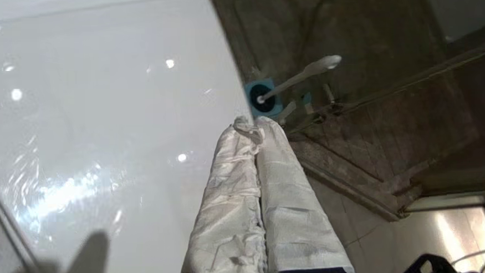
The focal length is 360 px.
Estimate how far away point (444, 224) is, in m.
1.335
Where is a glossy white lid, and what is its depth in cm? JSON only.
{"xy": [94, 98], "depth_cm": 47.3}
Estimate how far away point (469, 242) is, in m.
1.350
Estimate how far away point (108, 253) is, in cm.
44.4
